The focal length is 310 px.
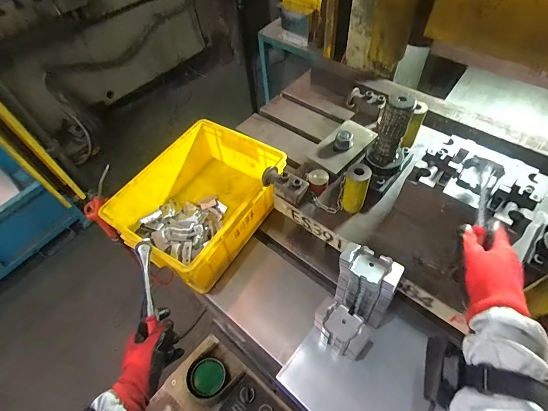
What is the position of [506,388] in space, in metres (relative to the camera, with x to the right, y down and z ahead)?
(0.215, 0.170, 0.291)

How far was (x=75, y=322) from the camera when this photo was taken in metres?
1.754

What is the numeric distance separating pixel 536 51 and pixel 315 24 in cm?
127.0

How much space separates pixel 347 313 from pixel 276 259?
20.5 cm

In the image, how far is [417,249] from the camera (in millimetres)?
540

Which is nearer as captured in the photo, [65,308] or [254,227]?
[254,227]

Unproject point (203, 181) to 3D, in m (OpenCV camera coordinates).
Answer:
(-0.185, -0.064, 0.830)

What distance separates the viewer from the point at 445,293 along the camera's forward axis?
0.498 meters

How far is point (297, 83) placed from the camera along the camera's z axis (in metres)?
1.064

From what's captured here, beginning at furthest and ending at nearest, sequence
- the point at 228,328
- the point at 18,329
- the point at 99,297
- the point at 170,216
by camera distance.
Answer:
the point at 99,297 > the point at 18,329 > the point at 228,328 > the point at 170,216

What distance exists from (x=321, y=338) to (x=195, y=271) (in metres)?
0.269

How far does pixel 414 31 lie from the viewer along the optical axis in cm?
33.5

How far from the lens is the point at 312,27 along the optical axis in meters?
1.379

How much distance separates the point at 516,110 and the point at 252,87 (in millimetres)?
1628

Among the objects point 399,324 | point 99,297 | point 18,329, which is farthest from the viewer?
point 99,297

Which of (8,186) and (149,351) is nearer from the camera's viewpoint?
(149,351)

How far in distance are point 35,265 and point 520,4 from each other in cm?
235.7

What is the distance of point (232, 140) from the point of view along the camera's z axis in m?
0.783

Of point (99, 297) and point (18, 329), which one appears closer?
point (18, 329)

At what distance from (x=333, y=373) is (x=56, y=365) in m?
1.876

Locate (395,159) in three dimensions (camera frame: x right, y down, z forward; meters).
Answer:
(0.233, -0.088, 0.606)

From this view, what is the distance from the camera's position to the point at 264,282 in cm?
67.7

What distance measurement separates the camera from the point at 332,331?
52.7 centimetres
